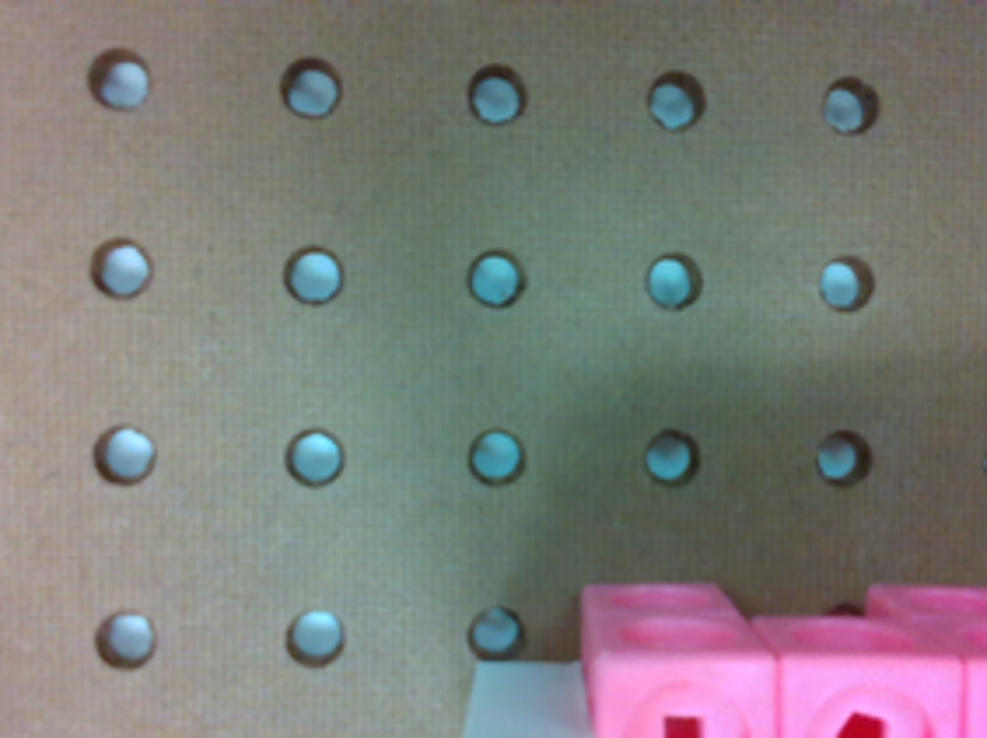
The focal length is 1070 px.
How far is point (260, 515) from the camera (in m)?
0.150
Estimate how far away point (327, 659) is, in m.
0.153
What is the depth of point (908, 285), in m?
0.158
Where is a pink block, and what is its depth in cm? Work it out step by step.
Pixel: (869, 690)
Edge pixels: (782, 729), (957, 729)
Size in the image = 957 - 782 = 175 px
Physical size ≈ 1.9 cm
Distance from the camera = focal length × physical size / size in the image = 1070 × 1.9 / 175 = 11.6 cm
